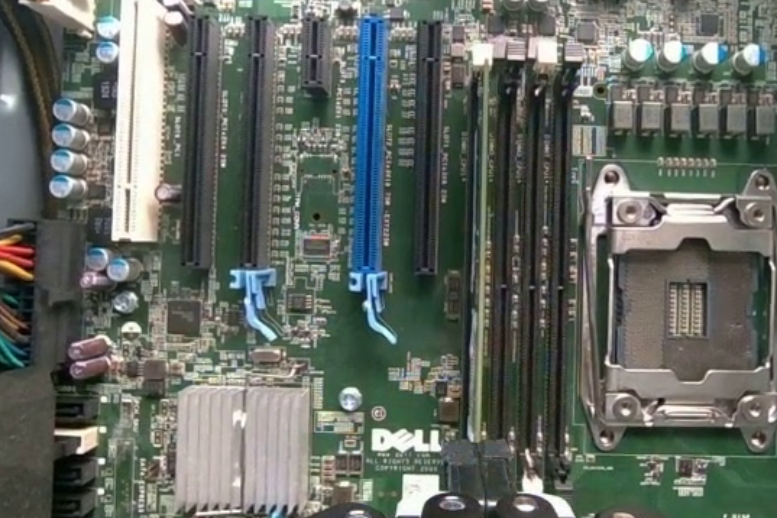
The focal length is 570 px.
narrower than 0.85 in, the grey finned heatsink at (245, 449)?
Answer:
No
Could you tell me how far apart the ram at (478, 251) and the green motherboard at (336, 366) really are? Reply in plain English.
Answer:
They're about 2.7 in apart.
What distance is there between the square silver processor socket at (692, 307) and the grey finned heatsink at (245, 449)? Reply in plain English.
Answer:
~6.6 in
